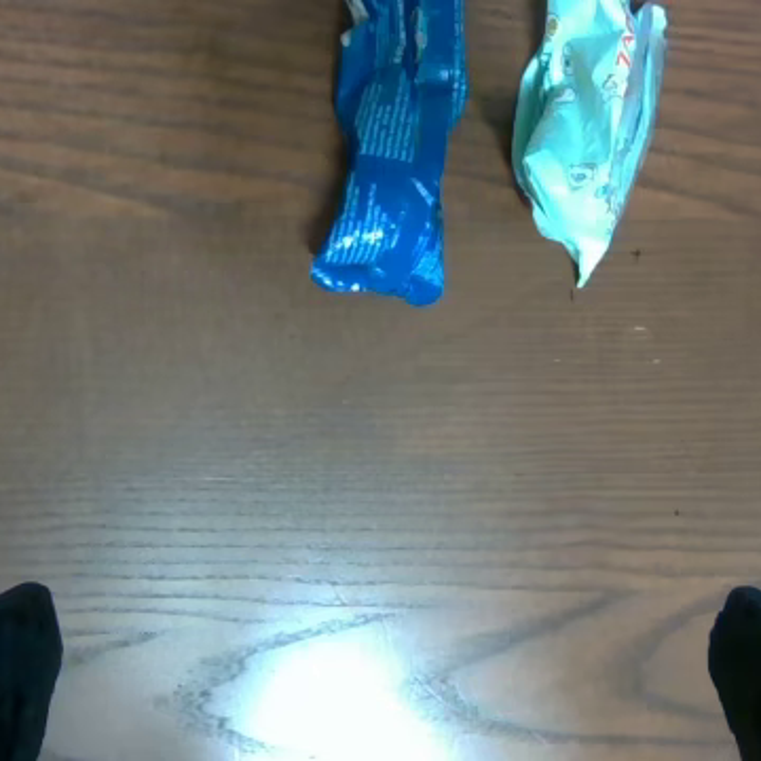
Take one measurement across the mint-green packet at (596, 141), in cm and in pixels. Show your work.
Actual size ≈ 5.8 cm
Edges: (515, 125), (646, 151)
Apparent size = √((646 - 515)² + (151 - 125)²) = 134 px
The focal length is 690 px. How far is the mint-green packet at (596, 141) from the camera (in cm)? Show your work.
Depth = focal length · actual size / apparent size = 690 · 5.8 / 134 = 29.9 cm
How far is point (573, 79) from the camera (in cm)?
28.1
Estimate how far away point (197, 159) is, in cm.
29.6
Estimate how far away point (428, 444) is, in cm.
31.6
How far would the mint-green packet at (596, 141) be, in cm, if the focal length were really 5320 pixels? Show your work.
Depth = focal length · actual size / apparent size = 5320 · 5.8 / 134 = 230.3 cm
